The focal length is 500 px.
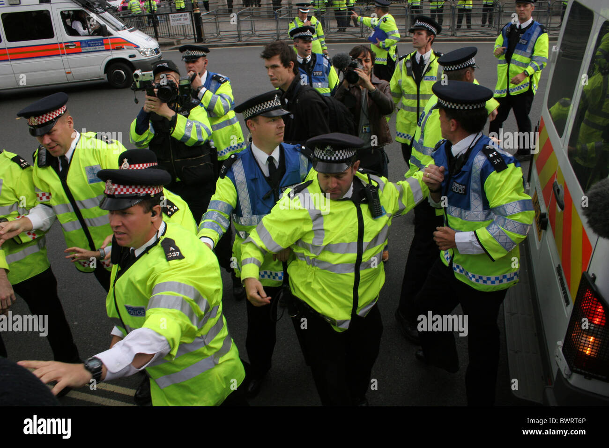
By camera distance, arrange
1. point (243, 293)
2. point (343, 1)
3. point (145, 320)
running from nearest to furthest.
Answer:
point (145, 320) → point (243, 293) → point (343, 1)

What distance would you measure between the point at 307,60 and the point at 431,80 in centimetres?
163

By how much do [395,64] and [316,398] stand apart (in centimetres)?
710

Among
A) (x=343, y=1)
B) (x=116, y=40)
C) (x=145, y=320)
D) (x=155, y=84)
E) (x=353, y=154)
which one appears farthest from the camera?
(x=343, y=1)

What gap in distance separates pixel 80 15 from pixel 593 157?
1243 centimetres

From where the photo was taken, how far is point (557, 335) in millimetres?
2588

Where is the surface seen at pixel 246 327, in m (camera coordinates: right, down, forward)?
(-0.51, 0.91, 4.41)

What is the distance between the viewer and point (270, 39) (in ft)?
57.1

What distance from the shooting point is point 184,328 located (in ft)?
6.83

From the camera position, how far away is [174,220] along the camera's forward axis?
3.04 meters

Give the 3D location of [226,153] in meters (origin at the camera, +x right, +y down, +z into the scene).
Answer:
(-0.83, -0.76, 5.37)

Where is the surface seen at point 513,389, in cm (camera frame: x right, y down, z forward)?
(119, 94, 285)

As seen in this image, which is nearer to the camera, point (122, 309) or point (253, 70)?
point (122, 309)

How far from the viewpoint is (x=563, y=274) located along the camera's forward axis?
8.62 feet

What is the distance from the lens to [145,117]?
4.14 meters

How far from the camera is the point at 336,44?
16.3 meters

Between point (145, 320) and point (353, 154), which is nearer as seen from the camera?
point (145, 320)

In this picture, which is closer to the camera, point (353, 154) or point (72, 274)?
point (353, 154)

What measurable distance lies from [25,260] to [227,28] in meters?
17.2

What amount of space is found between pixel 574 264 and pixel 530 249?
1.29 m

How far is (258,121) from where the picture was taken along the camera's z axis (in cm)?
327

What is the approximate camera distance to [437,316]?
3.51 meters

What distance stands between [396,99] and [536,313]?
3.56 meters
